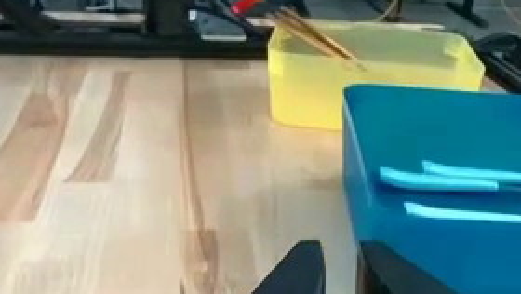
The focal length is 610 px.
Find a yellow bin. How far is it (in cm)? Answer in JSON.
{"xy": [307, 79], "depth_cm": 51.5}
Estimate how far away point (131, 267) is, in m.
0.342
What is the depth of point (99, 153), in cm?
46.1
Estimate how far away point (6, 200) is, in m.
0.392
